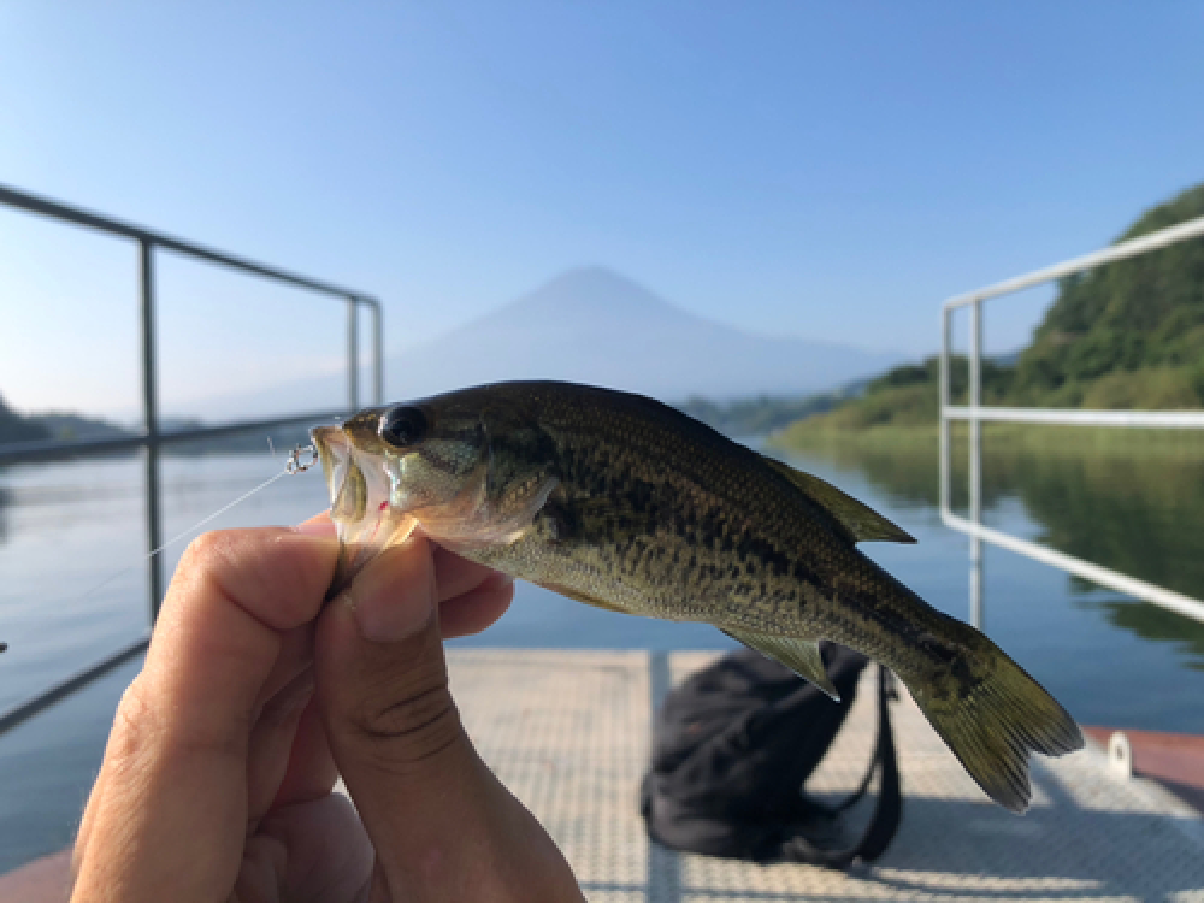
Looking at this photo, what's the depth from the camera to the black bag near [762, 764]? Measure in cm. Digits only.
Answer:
137.2
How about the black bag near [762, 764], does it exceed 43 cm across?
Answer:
No.
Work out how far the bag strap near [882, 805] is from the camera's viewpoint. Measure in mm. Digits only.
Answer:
1306
